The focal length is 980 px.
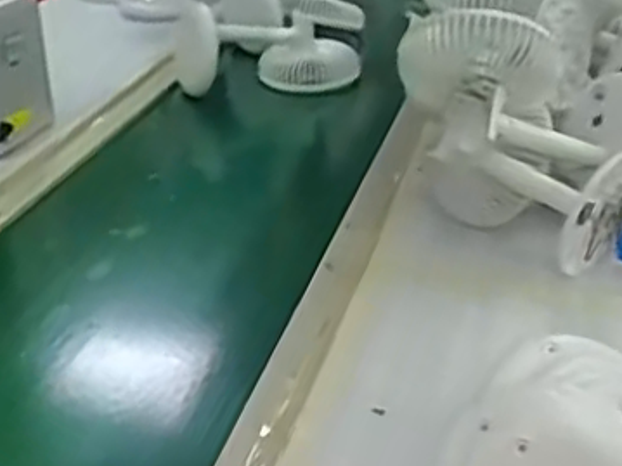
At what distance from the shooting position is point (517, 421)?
1.661 ft

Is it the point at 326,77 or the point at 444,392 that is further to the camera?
the point at 326,77

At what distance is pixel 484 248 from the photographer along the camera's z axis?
840mm

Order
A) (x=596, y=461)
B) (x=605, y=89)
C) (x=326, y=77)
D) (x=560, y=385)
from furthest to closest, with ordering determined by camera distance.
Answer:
(x=326, y=77)
(x=605, y=89)
(x=560, y=385)
(x=596, y=461)

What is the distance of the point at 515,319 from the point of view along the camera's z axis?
742 millimetres

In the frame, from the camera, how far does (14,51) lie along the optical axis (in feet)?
3.468

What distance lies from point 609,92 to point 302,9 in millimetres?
613

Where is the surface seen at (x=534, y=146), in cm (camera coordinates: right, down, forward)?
(18.3, -7.0, 80.3)

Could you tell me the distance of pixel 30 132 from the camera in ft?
3.660

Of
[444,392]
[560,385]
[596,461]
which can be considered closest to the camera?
[596,461]

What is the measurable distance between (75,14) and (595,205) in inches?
41.86

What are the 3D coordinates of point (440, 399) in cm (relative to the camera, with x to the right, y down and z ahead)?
(9.0, 11.4, 66.6)

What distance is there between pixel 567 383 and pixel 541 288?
260 mm

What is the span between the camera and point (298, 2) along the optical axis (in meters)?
1.359

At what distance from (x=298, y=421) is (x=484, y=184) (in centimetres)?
29.4

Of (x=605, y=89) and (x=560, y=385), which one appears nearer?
(x=560, y=385)

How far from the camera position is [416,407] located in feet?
2.160

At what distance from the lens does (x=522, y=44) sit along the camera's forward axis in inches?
31.45

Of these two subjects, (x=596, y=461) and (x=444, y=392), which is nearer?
(x=596, y=461)

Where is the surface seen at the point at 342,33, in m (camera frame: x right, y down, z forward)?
(0.043, -0.265, 1.340)

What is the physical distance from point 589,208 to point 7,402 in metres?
1.034

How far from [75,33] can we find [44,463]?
2.303 feet

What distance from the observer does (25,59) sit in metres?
1.077
